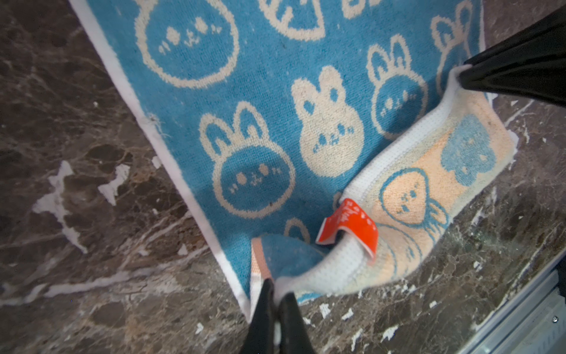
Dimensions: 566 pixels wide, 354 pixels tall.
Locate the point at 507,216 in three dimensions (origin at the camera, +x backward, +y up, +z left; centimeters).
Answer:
(-21.1, -4.0, -24.8)

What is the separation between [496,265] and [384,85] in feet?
0.781

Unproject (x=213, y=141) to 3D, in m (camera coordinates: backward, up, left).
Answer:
(-0.116, 0.019, 0.036)

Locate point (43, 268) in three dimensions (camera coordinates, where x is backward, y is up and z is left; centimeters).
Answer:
(-10.2, -4.4, 11.9)

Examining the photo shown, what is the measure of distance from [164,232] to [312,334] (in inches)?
5.30

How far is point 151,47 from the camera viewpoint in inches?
4.00

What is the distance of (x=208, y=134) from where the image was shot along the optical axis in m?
0.115

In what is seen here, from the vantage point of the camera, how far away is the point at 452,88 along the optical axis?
14.7cm

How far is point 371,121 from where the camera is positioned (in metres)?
0.143

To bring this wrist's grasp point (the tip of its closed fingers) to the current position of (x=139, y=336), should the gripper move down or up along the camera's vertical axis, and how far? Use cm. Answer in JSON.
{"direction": "down", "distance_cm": 4.0}

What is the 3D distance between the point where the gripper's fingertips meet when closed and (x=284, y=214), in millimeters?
49

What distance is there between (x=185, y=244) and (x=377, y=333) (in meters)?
0.184

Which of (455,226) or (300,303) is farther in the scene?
(455,226)

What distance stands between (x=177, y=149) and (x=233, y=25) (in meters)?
0.072

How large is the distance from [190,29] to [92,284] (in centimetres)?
14.0

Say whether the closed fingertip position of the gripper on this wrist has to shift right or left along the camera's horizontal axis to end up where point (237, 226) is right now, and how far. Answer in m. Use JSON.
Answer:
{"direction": "left", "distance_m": 0.023}

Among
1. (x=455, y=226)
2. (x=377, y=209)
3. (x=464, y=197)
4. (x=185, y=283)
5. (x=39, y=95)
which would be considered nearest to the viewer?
(x=39, y=95)

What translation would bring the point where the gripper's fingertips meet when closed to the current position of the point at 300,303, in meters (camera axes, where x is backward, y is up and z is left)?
(-0.056, -0.039, -0.020)

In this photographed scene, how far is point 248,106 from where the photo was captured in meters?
0.119

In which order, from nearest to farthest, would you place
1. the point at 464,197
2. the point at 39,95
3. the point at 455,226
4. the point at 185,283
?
1. the point at 39,95
2. the point at 185,283
3. the point at 464,197
4. the point at 455,226

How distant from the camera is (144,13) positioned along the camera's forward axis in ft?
0.325

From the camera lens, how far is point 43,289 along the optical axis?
0.103 m

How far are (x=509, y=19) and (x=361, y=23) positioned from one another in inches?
6.09

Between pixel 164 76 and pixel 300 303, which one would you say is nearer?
pixel 164 76

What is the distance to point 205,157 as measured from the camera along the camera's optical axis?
116 mm

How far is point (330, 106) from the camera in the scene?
0.436ft

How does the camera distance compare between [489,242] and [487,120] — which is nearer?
[487,120]
